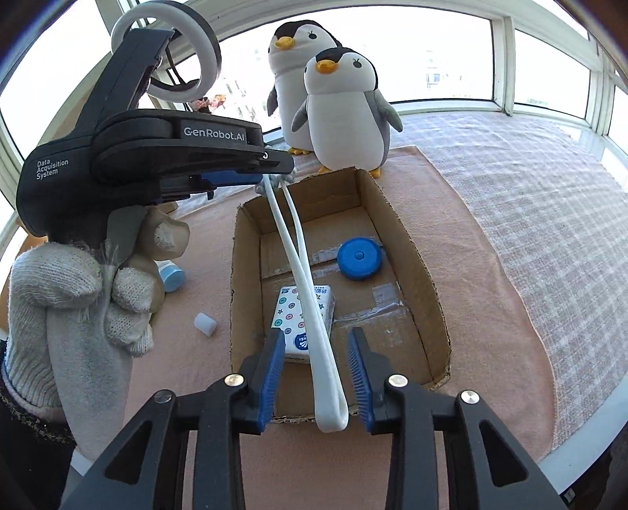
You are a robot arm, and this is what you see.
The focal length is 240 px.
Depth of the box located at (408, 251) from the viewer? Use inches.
8.2 inches
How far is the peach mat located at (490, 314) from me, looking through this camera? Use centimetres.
20.1 centimetres
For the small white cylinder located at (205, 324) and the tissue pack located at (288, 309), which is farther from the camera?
The small white cylinder
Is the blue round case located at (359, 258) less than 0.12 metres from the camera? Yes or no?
No
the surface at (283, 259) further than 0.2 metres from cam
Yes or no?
Yes
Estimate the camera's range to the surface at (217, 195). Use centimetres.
46.2 centimetres
